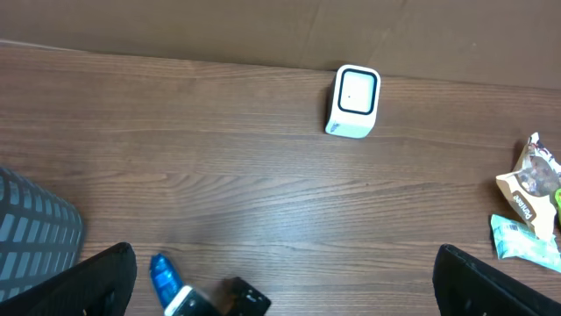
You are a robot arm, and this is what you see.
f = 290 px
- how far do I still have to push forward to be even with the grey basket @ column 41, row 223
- 19.3 centimetres.
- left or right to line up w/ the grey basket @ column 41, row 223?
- It's left for the grey basket @ column 41, row 223.
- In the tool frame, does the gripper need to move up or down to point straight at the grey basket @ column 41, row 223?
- Go down.
